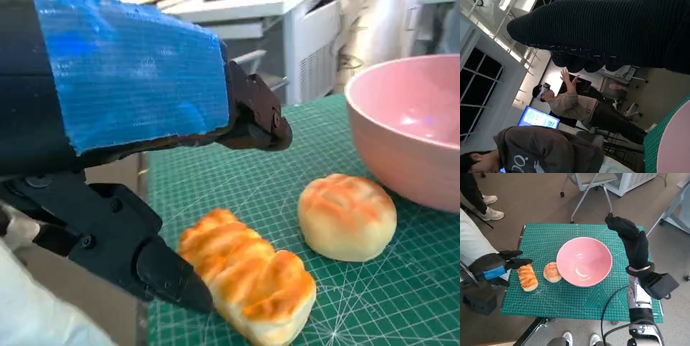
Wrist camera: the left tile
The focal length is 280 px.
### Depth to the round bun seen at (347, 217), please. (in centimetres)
I'd say 21.1 centimetres.

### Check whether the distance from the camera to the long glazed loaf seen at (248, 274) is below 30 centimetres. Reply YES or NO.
YES.

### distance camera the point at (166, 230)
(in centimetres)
The camera is 28.4 centimetres from the point at (166, 230).

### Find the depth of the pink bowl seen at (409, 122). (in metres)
Looks like 0.318 metres.

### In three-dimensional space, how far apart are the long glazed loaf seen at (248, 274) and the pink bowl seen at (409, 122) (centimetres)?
My estimate is 27.1 centimetres.

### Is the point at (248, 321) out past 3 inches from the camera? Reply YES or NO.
YES.

